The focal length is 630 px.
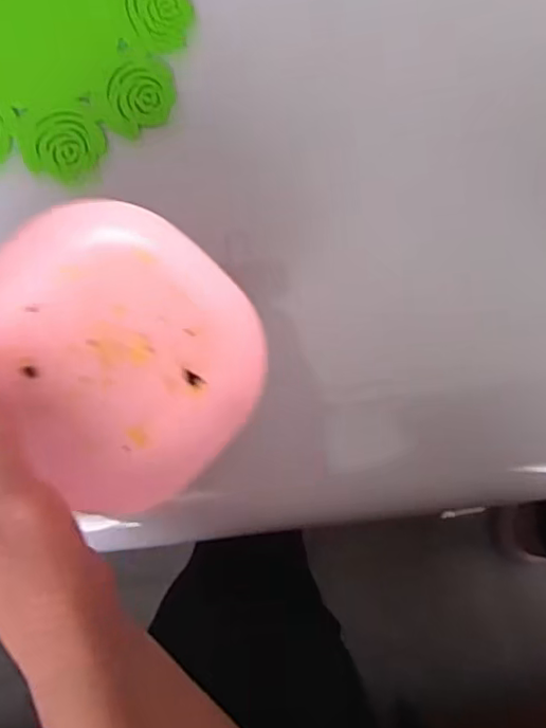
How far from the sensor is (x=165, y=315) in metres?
0.301

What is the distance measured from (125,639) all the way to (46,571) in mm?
53

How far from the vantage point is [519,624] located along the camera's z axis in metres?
0.812

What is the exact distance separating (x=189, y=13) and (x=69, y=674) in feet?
1.089

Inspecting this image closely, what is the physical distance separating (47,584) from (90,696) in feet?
0.161

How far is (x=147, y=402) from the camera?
1.020 ft

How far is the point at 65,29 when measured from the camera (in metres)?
0.336

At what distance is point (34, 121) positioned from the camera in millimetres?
340

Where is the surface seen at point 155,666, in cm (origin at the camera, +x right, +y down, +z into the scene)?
(-5.3, 13.4, 30.1)

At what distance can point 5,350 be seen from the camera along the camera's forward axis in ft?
0.969

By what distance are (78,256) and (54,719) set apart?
0.195 m

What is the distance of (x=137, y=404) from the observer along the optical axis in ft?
1.020

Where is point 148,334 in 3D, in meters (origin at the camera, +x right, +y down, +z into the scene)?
(-0.059, -0.016, 0.304)

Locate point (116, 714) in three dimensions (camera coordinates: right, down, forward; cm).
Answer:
(-6.3, 13.9, 27.2)

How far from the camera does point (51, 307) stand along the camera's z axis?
297 mm

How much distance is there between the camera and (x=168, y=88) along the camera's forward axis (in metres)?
0.346
